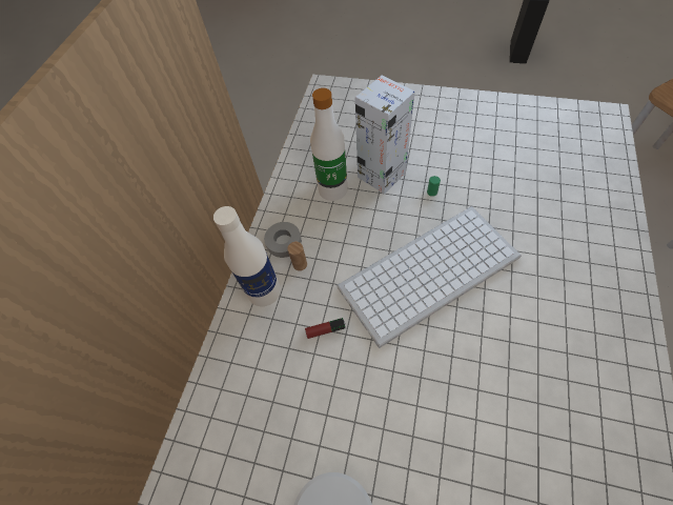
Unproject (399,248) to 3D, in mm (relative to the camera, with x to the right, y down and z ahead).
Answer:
(113, -7, 738)

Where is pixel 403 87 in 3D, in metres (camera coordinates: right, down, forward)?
(0.110, -0.272, 0.675)

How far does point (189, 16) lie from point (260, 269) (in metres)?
0.680

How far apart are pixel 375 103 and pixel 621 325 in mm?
531

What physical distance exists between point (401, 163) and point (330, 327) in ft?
1.147

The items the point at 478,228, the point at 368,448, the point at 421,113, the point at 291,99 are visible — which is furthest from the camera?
the point at 291,99

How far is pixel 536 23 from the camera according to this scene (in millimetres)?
2010

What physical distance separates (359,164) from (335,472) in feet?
1.762

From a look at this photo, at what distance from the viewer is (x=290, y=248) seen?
2.290ft

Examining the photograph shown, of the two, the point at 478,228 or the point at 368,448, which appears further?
the point at 478,228

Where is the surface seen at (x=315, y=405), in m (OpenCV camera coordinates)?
(-0.031, 0.234, 0.623)

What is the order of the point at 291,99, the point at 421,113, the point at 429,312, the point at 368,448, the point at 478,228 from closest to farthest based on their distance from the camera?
the point at 368,448, the point at 429,312, the point at 478,228, the point at 421,113, the point at 291,99

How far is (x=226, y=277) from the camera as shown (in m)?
1.353

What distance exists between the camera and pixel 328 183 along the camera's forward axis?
2.536ft

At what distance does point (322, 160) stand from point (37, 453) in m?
0.719

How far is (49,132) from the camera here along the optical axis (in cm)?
63.6

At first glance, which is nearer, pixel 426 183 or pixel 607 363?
pixel 607 363

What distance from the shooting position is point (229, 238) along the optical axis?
548 mm

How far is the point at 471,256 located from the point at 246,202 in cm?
89.9

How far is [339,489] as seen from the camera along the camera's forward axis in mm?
550

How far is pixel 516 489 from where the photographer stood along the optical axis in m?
0.551

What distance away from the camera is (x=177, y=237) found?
1029mm
